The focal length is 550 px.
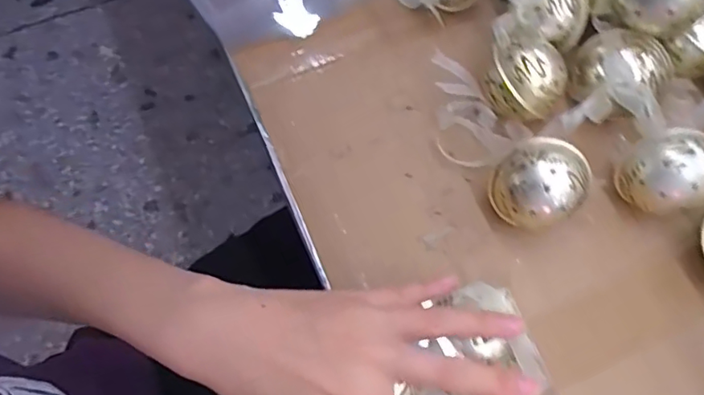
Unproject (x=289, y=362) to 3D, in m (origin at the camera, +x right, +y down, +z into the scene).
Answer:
(-0.029, 0.078, 0.260)

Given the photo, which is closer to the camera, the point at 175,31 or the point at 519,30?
the point at 519,30

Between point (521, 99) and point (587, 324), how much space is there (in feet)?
0.488

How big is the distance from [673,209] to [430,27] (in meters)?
0.213

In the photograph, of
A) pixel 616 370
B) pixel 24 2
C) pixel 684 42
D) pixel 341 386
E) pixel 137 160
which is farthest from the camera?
pixel 24 2

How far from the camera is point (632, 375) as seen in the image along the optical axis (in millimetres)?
336

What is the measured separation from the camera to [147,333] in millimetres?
275

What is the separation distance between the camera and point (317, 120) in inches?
15.50

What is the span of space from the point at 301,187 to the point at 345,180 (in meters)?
0.031

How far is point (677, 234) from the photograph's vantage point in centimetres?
37.2

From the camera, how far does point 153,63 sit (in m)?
1.332

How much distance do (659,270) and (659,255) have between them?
0.010 meters

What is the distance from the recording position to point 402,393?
28.2 centimetres

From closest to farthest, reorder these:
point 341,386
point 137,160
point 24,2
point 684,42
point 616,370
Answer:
1. point 341,386
2. point 616,370
3. point 684,42
4. point 137,160
5. point 24,2

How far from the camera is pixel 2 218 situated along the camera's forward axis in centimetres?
34.1

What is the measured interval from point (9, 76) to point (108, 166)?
1.083ft

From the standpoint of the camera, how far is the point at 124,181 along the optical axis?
4.036ft

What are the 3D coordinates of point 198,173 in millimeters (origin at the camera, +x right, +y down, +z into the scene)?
(-340, -53, 1226)

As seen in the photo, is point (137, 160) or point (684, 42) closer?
point (684, 42)

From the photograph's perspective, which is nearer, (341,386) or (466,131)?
(341,386)

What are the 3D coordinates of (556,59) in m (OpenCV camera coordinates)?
(0.134, -0.091, 0.360)

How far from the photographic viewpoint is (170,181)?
4.013 ft

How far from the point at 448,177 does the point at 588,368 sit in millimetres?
149
